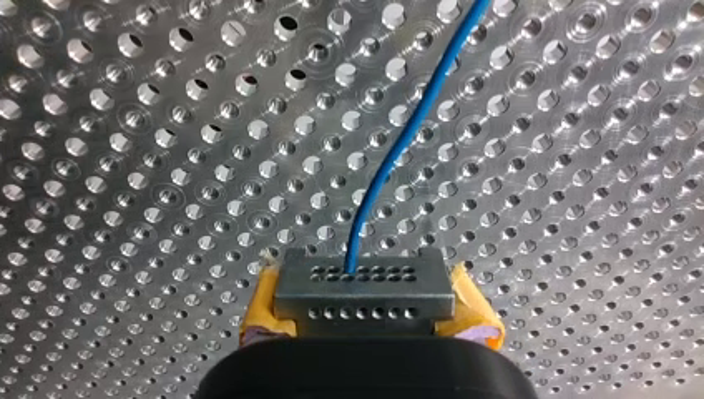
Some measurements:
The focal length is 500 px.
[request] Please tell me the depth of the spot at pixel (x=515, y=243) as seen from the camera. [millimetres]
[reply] about 253 millimetres
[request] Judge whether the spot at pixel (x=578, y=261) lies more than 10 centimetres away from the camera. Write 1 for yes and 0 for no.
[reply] 1
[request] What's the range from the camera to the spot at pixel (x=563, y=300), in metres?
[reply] about 0.278 metres
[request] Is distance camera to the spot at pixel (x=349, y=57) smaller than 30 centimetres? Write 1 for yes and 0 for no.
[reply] 1
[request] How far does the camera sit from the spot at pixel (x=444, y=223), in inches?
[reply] about 9.7 inches
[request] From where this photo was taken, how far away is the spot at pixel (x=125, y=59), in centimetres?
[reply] about 19.4 centimetres
